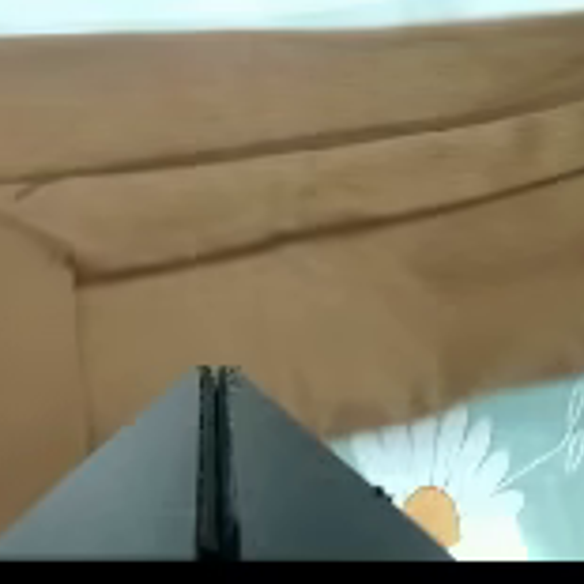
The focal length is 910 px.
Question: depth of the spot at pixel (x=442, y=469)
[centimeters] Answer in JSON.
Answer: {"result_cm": 40.7}

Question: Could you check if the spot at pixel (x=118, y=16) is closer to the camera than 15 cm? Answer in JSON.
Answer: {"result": false}

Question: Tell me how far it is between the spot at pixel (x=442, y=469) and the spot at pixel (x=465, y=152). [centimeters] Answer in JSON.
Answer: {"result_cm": 14.9}

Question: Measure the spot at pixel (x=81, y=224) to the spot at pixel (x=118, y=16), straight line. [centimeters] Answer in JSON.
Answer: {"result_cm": 8.2}

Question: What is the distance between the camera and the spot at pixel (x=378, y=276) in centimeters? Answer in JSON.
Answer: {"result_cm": 39.7}

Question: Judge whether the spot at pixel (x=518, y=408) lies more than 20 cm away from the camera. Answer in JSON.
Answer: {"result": true}

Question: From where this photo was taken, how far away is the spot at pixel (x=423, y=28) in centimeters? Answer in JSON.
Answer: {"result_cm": 42.9}

